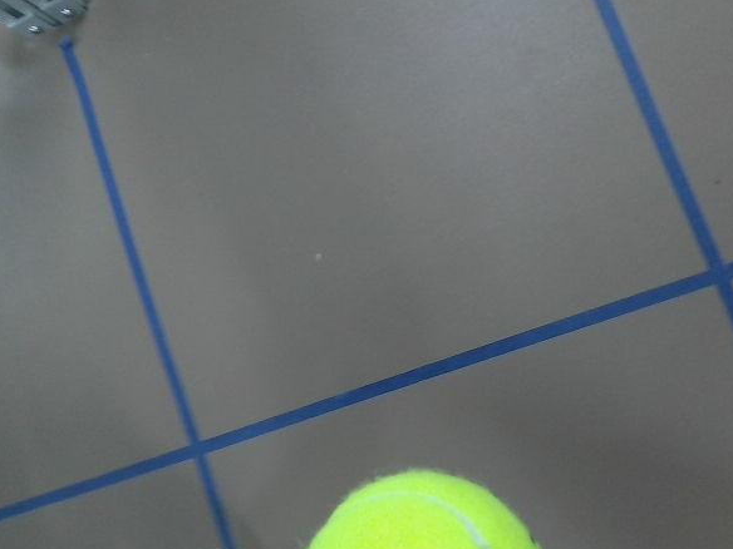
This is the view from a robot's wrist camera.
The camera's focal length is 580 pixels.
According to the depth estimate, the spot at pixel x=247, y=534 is 435 millimeters from the camera.
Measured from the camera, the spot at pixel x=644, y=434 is 374 millimeters away.
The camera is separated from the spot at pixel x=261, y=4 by 451 millimeters.
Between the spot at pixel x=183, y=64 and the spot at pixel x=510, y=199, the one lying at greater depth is the spot at pixel x=183, y=64.
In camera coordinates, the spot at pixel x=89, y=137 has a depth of 483 millimeters.
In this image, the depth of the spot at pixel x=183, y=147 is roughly 462 millimeters.
